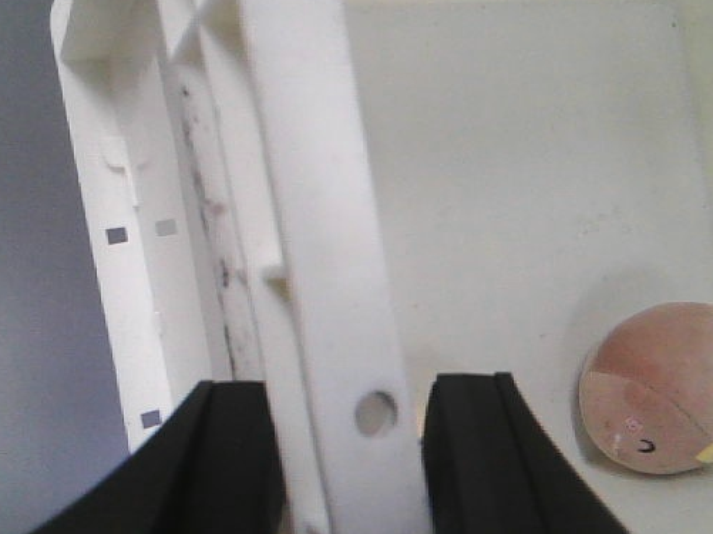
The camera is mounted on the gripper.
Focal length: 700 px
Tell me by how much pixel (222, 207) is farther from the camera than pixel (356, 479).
3.8 cm
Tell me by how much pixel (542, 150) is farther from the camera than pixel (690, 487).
5.9 cm
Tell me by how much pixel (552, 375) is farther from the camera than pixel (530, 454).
28.5 cm
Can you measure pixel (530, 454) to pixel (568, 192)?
32.4 cm
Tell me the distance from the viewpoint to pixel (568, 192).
39.2 cm
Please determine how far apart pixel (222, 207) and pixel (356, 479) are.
5.7 cm
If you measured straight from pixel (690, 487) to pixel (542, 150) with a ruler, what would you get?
18.2 cm
